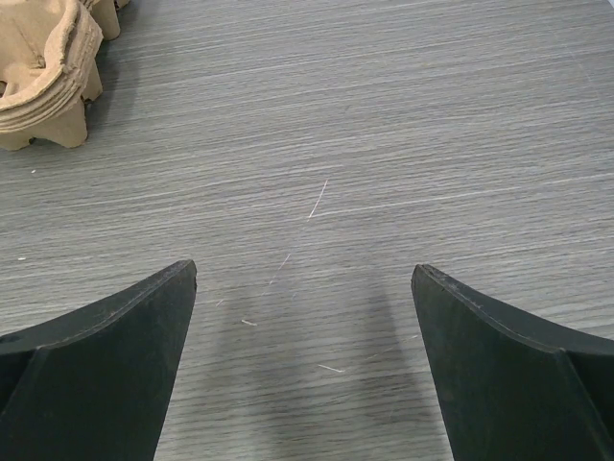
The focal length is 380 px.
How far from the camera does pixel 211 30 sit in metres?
0.300

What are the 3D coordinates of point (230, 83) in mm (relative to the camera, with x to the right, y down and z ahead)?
(-56, -107, 272)

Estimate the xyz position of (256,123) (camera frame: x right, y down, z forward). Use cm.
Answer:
(-3.5, -7.2, 25.3)

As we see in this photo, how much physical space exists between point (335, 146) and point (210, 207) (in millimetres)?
87

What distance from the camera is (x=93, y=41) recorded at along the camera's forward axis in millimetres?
229

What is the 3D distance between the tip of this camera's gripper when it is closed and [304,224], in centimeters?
7.0

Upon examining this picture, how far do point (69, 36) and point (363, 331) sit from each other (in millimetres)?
233

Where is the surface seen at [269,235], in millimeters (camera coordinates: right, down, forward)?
(-22, 3, 214)

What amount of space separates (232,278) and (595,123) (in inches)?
9.61

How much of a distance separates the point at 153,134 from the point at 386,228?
0.167 meters

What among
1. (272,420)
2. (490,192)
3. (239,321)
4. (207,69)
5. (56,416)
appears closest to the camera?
(56,416)

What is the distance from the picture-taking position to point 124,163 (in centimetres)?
24.4

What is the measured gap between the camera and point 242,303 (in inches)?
7.76

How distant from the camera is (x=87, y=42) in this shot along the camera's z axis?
8.82 inches

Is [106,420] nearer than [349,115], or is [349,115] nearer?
[106,420]

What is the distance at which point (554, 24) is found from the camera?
279mm

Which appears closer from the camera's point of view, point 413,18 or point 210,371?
point 210,371

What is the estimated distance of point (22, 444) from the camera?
0.065 meters

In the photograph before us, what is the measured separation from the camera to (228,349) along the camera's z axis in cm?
18.7

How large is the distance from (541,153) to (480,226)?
0.068 meters

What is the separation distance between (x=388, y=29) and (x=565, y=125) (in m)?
0.144

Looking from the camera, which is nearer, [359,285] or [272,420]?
[272,420]

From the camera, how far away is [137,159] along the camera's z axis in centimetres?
24.5

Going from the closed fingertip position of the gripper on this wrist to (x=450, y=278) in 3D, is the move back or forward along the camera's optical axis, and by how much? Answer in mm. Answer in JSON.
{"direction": "back", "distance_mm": 24}

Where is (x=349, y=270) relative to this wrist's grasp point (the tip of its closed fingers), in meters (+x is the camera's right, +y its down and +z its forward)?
(0.025, 0.004, 0.052)

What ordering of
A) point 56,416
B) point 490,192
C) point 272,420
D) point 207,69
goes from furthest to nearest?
point 207,69 → point 490,192 → point 272,420 → point 56,416

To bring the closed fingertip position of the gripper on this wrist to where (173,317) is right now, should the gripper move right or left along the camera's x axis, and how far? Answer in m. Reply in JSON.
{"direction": "left", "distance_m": 0.043}
